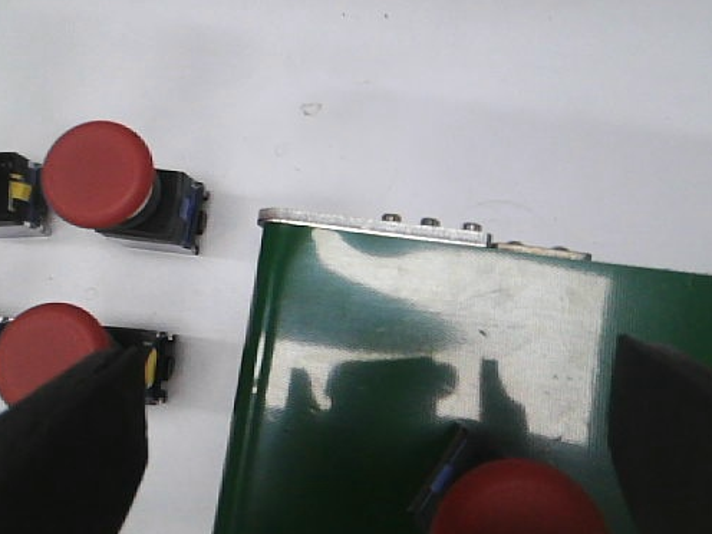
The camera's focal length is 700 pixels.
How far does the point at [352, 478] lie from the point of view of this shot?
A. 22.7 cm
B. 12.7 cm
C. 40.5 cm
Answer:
A
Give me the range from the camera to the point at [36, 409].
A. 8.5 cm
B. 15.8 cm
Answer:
A
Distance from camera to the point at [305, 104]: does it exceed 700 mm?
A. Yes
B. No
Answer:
B
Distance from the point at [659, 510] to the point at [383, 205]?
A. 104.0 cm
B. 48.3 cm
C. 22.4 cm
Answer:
C
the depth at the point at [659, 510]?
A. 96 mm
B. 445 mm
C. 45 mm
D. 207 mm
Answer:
A
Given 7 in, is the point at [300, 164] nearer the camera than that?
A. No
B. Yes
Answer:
A
